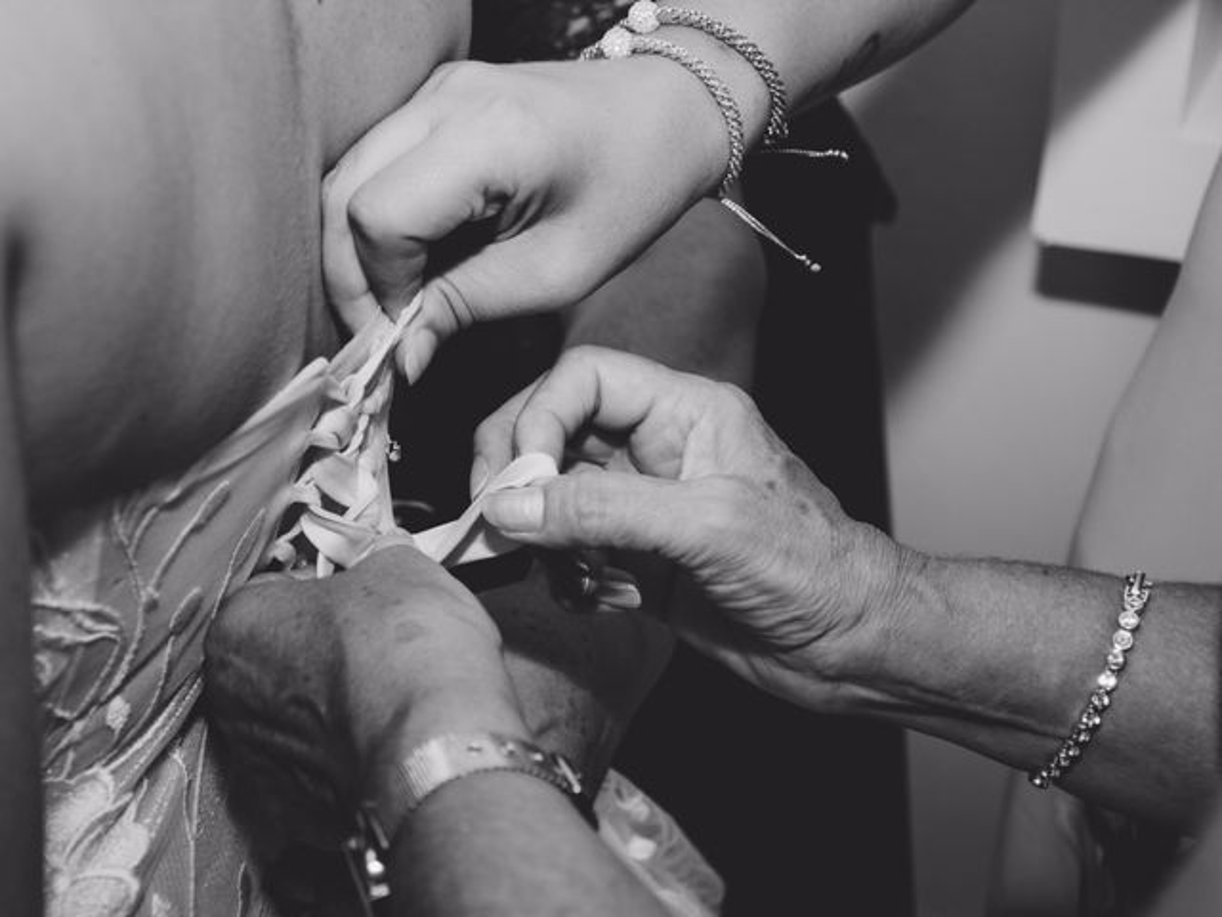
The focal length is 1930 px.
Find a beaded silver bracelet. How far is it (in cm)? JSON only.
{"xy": [1102, 684], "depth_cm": 60.4}
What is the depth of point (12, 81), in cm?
42.0
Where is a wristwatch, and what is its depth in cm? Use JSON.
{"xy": [440, 774], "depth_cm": 46.4}
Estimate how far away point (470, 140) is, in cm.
52.9
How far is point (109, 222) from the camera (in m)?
0.443
